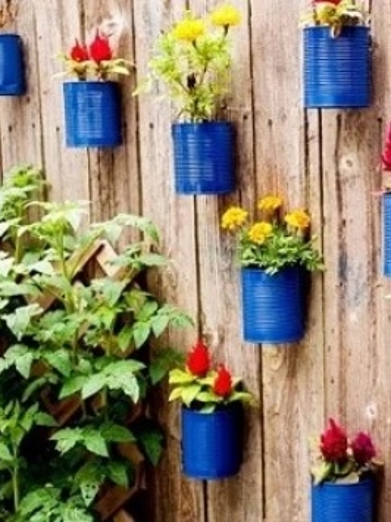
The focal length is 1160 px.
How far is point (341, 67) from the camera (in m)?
2.006
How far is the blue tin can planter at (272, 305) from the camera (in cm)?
217.4
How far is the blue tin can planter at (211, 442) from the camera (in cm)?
231.6
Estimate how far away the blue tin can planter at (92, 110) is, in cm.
249.6
